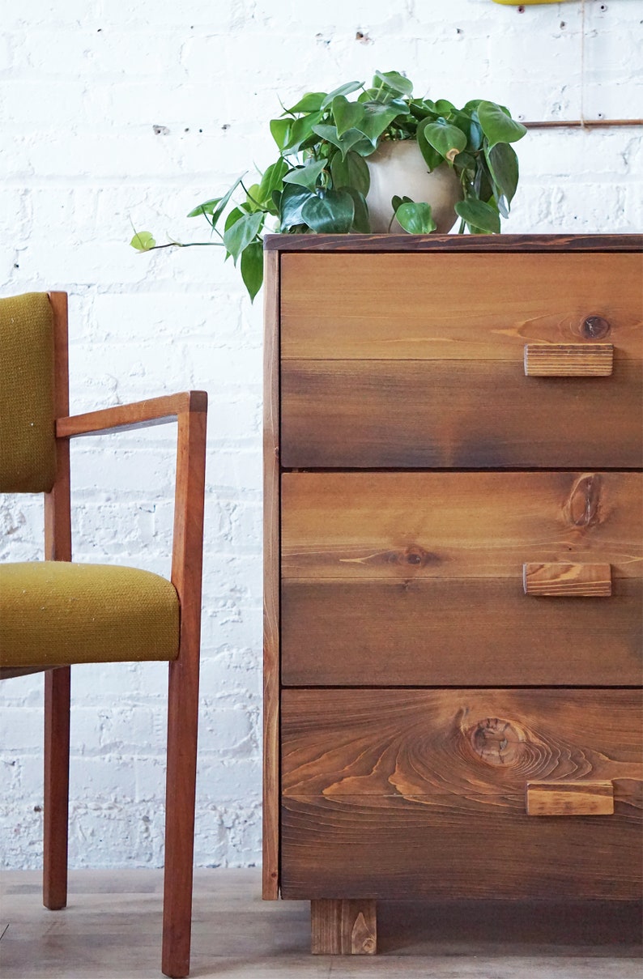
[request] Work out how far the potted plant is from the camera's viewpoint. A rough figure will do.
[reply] 5 ft.
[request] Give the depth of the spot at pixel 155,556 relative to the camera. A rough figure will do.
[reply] 6 ft.
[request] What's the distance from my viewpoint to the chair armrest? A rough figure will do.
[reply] 5 ft.
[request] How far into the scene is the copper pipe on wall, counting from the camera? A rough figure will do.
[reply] 6 ft.
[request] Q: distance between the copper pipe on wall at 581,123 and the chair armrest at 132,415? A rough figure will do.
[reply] 3 ft.
